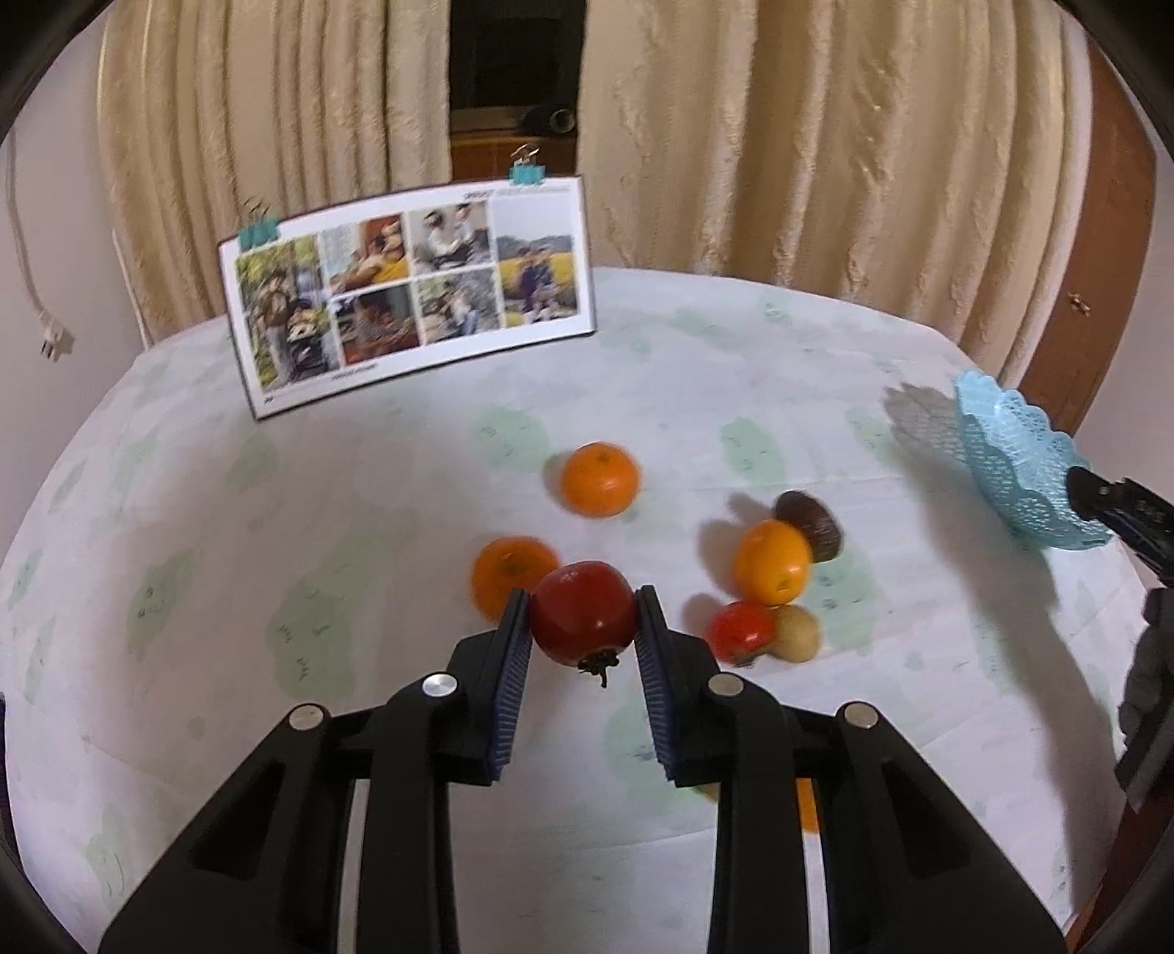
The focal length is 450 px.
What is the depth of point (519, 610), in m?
0.109
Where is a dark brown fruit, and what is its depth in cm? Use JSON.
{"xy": [797, 508], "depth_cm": 20.4}
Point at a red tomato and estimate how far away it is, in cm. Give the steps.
Pixel: (580, 607)
Endpoints: (558, 661), (609, 565)
Size in pixels = sqrt((609 - 558)**2 + (661 - 565)**2) = 109 px
Actual size ~ 2.9 cm
Depth = focal length * actual size / size in pixels = 450 * 2.9 / 109 = 12.0 cm
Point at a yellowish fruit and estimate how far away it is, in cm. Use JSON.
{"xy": [797, 630], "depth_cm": 16.9}
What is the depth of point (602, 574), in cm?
11.6
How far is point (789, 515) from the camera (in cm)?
20.4
